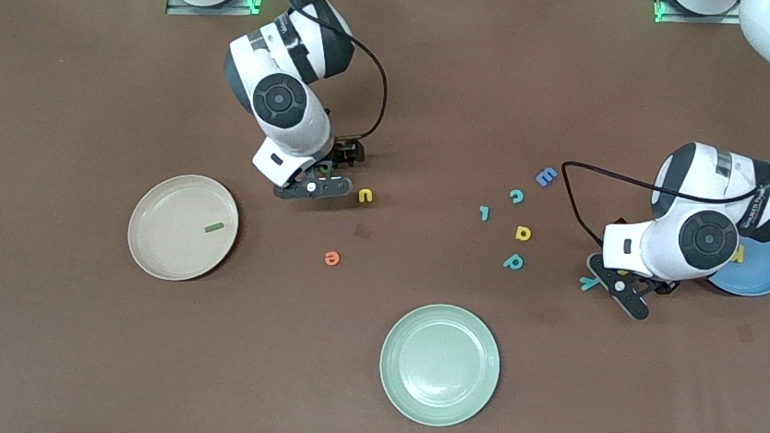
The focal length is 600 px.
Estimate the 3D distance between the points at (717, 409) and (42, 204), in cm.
126.5
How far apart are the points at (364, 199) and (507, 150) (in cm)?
29.0
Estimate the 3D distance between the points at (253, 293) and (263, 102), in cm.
42.8
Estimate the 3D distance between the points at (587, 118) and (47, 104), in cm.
107.1
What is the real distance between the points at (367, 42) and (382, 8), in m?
0.08
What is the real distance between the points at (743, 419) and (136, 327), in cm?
104.7
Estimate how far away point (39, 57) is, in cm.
123.0
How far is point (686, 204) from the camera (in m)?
0.73
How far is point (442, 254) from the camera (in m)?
1.09
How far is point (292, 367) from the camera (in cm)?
102.9
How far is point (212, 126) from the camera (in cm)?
118.1
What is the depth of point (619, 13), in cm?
126.3
